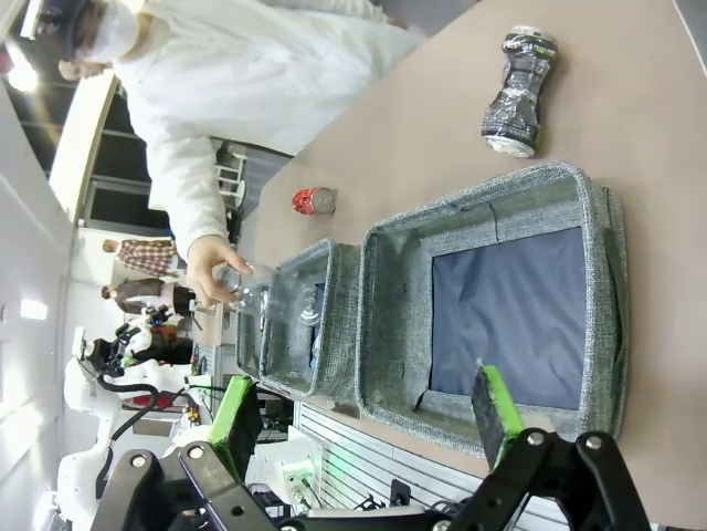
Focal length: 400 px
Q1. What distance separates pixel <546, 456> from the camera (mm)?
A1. ~89 mm.

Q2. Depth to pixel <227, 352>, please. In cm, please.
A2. ~246.1 cm.

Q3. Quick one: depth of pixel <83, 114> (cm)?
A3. ~444.2 cm.

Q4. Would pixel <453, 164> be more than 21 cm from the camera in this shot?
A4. Yes.

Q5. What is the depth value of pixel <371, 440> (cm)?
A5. ~80.3 cm.

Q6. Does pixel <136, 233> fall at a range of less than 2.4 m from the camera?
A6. No.

